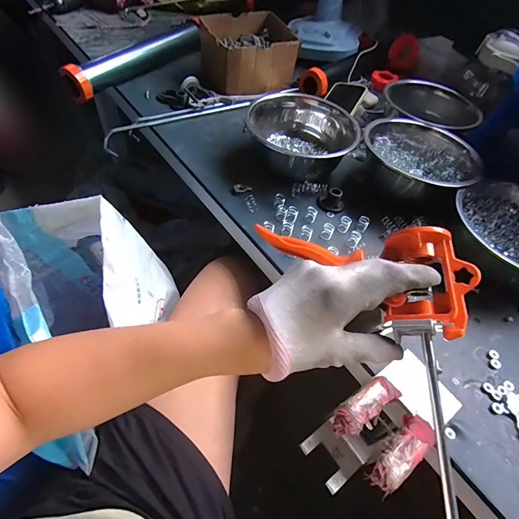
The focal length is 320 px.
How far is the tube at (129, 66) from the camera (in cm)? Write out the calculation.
Opposite edges: (67, 83), (199, 36)
True span: about 30.3 cm
Span in pixels = sqrt((199 - 67)^2 + (83 - 36)^2) = 140 px
Distance = focal length * true span / span in pixels = 320 * 30.3 / 140 = 69.3 cm
